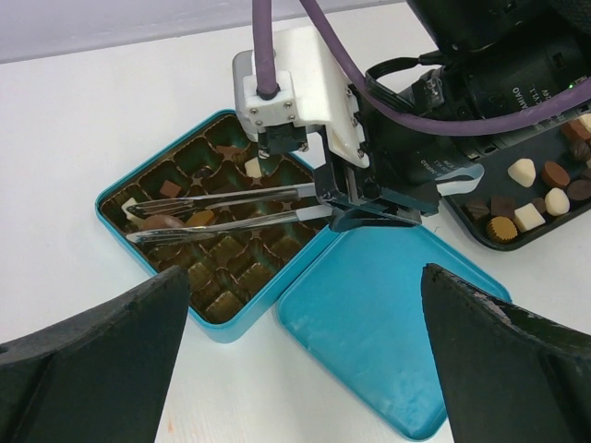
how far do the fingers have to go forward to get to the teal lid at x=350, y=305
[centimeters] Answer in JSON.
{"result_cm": 11.0}
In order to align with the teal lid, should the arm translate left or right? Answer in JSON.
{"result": "right"}
